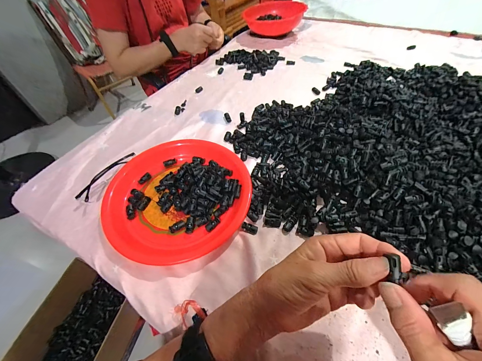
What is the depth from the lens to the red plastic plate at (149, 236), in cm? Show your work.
Edges: (101, 203), (250, 203)
Actual size parallel to the image plane ≈ 27.9 cm
Size in pixels = 250 − 101 = 149 px
Focal length ≈ 220 px
Distance = focal length × actual size ÷ size in pixels = 220 × 27.9 ÷ 149 = 41.2 cm
